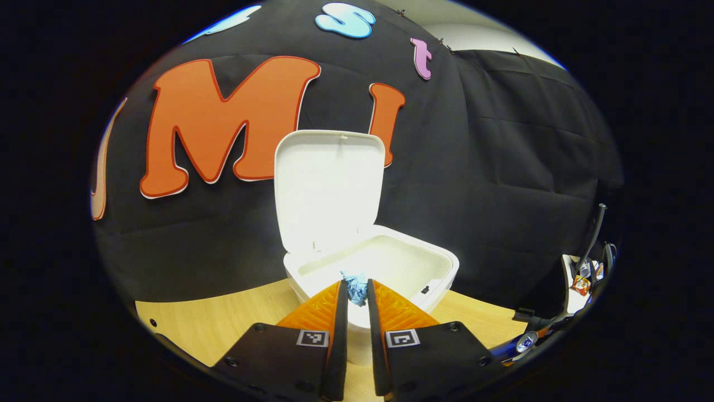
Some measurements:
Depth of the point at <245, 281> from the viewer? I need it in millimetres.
Roughly 380 mm.
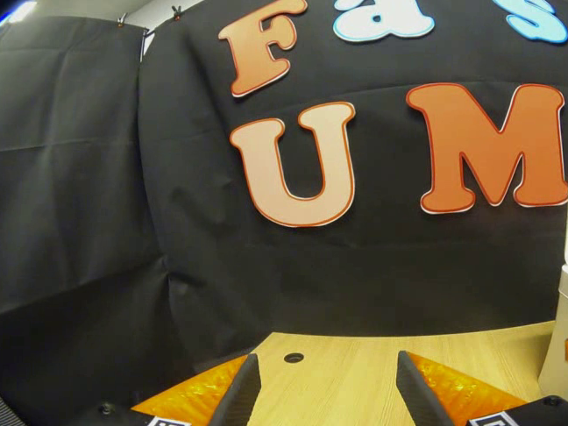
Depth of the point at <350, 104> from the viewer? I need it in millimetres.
Roughly 597 mm.
